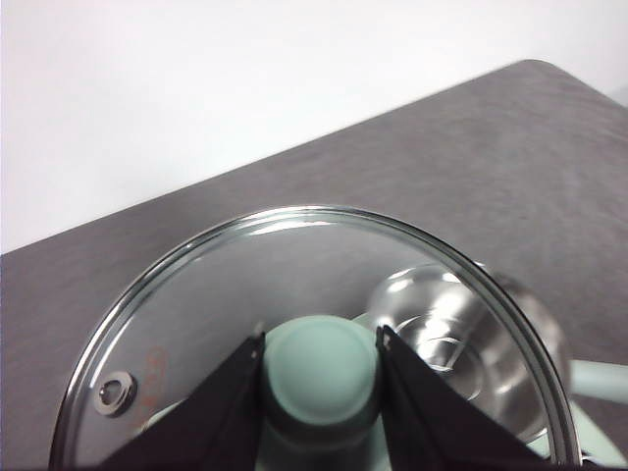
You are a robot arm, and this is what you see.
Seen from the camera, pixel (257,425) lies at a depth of 10.8 centimetres.
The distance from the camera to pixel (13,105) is 43.9 centimetres.
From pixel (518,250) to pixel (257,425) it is 54.9 centimetres.
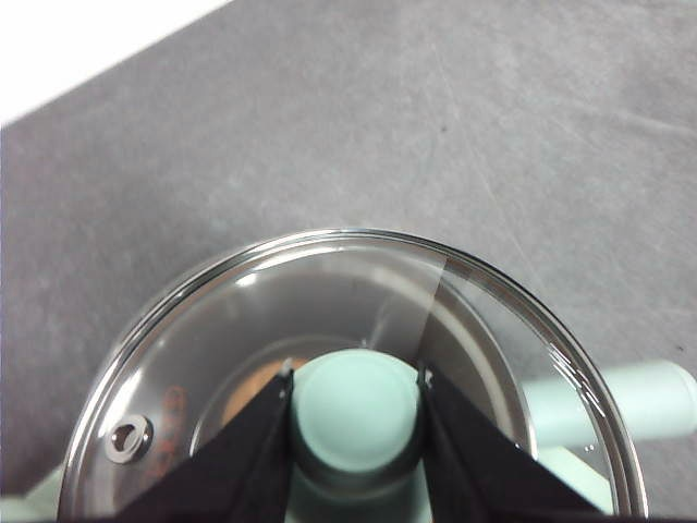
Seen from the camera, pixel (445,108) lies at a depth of 46.2 centimetres.
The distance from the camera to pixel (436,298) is 17.6 centimetres.
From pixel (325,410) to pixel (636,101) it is 49.4 centimetres.
